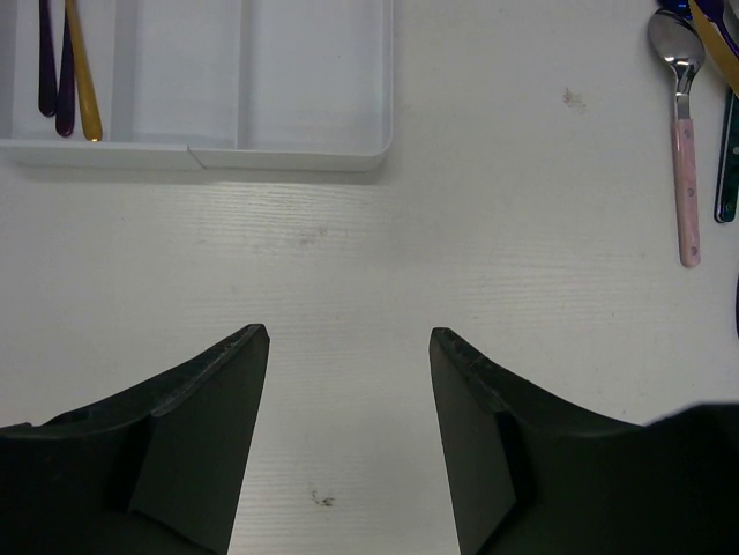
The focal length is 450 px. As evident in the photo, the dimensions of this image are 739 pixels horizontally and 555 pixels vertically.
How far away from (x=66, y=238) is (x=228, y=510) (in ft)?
0.915

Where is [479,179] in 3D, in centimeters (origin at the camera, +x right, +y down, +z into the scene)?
(8.7, -7.9, 34.1)

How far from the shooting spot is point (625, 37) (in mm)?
358

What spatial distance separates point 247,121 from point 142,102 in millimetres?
75

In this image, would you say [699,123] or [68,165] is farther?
[699,123]

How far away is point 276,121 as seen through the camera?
1.070 ft

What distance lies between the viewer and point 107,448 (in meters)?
0.060

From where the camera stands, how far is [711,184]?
35.7 centimetres

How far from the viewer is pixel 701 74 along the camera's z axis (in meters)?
0.362

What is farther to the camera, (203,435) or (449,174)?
(449,174)

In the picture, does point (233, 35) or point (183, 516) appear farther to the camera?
point (233, 35)

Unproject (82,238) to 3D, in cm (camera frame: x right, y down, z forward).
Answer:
(-19.7, -3.2, 31.2)

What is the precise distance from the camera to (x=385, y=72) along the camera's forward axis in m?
0.336

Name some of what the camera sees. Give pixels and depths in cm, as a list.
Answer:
- purple handle (46, 59): 31.0 cm
- gold handle (81, 69): 31.0 cm

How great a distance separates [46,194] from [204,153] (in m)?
0.123

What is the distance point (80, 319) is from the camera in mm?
309

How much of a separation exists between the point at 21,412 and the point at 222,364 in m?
0.286

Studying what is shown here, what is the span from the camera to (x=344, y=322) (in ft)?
1.067
